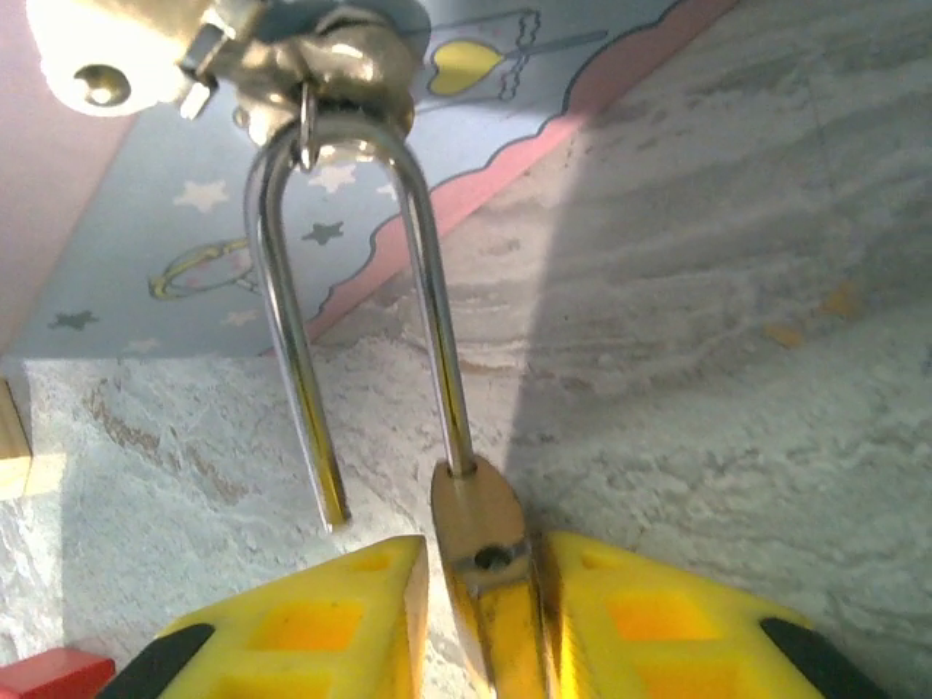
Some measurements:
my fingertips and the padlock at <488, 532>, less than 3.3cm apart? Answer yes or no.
Yes
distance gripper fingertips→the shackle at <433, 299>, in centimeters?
4.5
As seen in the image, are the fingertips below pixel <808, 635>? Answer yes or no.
No
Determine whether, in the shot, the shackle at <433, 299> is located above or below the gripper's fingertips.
Above
